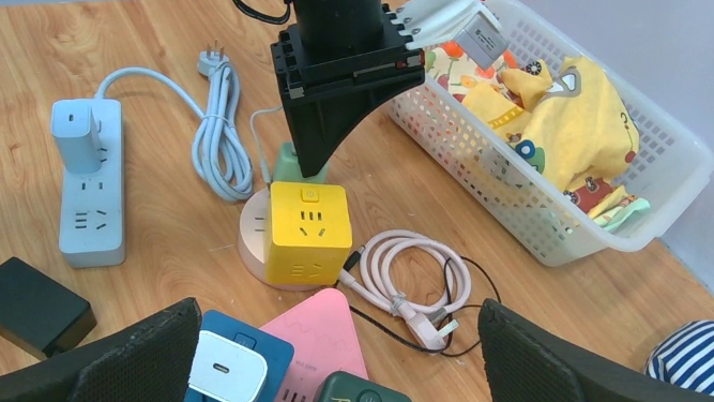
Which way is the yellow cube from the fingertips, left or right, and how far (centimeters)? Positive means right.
-2.9
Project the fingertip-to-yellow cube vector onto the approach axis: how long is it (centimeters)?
14.8
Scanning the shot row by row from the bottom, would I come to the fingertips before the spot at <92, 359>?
no
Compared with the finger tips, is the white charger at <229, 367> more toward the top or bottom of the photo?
bottom
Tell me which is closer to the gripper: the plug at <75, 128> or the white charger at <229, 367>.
white charger
